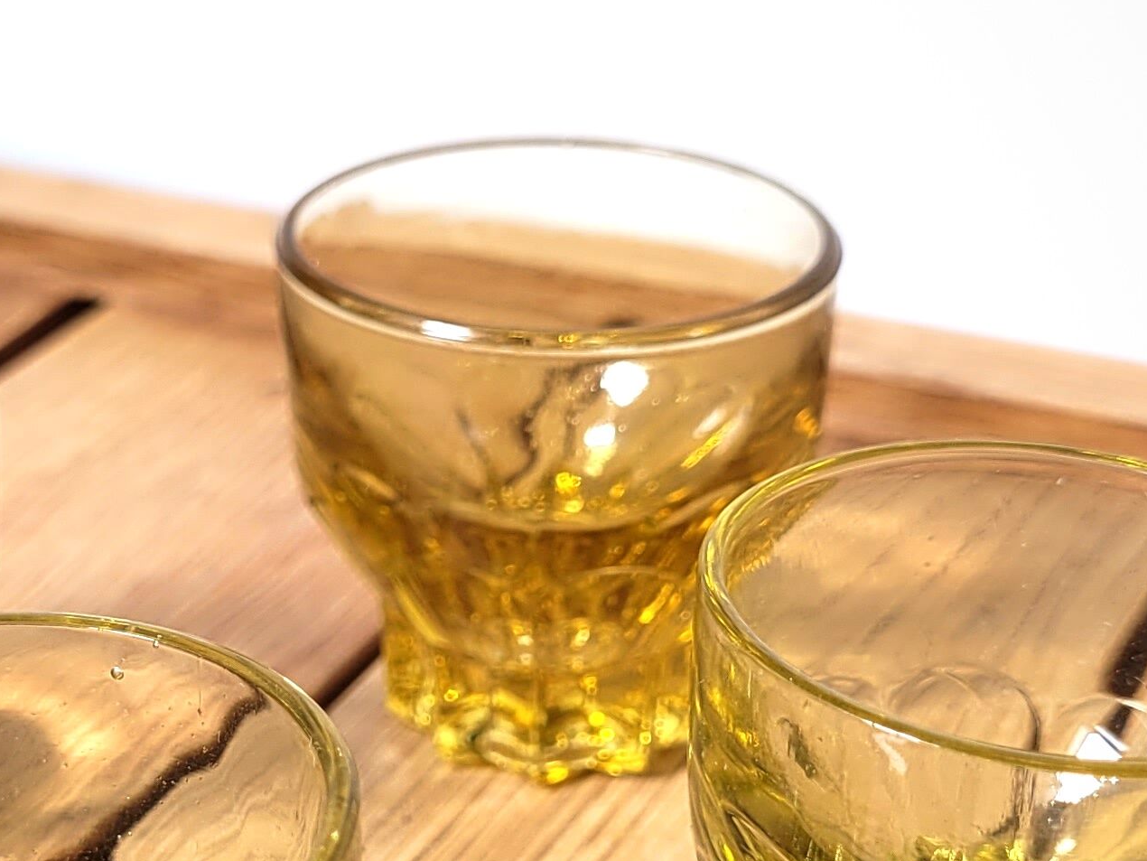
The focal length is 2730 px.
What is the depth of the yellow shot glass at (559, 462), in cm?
29.1
